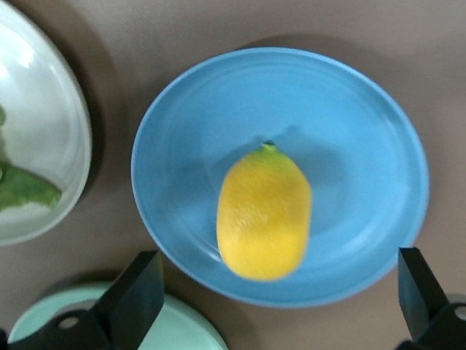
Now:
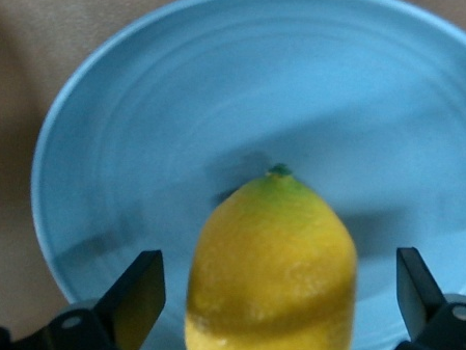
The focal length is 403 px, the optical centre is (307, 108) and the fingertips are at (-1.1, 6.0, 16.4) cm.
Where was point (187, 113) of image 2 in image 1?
[218, 112]
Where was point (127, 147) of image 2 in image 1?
[184, 132]
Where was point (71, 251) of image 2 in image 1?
[150, 198]
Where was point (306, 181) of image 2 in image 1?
[284, 152]
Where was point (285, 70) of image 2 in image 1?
[273, 90]
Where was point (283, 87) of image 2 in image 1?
[272, 99]
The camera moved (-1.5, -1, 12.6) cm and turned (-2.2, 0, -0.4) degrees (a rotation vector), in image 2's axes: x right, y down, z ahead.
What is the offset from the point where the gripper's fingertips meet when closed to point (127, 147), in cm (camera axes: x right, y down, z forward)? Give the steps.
In image 1: (184, 132)
Lens distortion: small
Without the rotation = (184, 132) rotated by (2.2, 0, 0.4) degrees = (184, 116)
Parallax in x = 184 - 127 = 57 px
Pixels from centre = 184 - 307 = -123 px
Depth = (focal length * move right - pixels from centre * move ahead) / parallax = (403 * (-1.5) - (-123) * 12.6) / 57 = (-604.5 - (-1549.8)) / 57 = 945.3 / 57 = 16.6 cm
Right of the camera = (x - centre x) * depth / focal length = (127 - 307) * 16.6 / 403 = -7.4 cm
Down from the camera = (y - centre y) * depth / focal length = (147 - 108) * 16.6 / 403 = 1.6 cm
Offset = (right, down, depth) - fingertips = (-7.4, 1.6, 16.6) - (-1.1, 6.0, 16.4) = (-6.3, -4.4, 0.2) cm
Between the fingers? no
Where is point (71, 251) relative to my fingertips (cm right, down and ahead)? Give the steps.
In image 1: (150, 198)
Lens distortion: small
Without the rotation = (150, 198) rotated by (2.2, 0, 0.4) degrees = (151, 181)
Parallax in x = 151 - 71 = 80 px
Pixels from centre = 151 - 307 = -156 px
Depth = (focal length * move right - pixels from centre * move ahead) / parallax = (403 * (-1.5) - (-156) * 12.6) / 80 = (-604.5 - (-1965.6)) / 80 = 1361.1 / 80 = 17.0 cm
Right of the camera: about -10.1 cm
Down from the camera: about 6.2 cm
Offset = (right, down, depth) - fingertips = (-10.1, 6.2, 17.0) - (-1.1, 6.0, 16.4) = (-9.0, 0.2, 0.6) cm
Between the fingers? no
